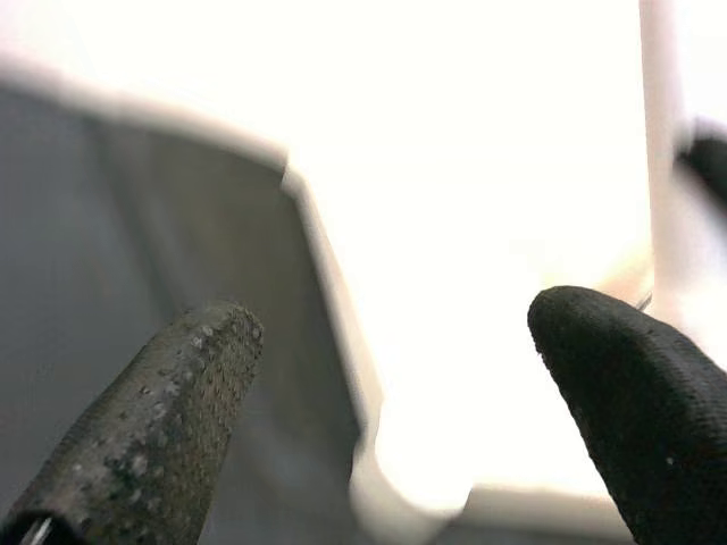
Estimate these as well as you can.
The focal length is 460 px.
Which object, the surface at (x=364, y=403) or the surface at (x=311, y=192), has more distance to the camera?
The surface at (x=311, y=192)

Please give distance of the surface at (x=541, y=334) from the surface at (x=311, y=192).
Around 461 mm

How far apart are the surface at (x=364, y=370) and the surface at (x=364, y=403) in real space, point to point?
Around 25 mm

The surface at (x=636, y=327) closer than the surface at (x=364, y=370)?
Yes

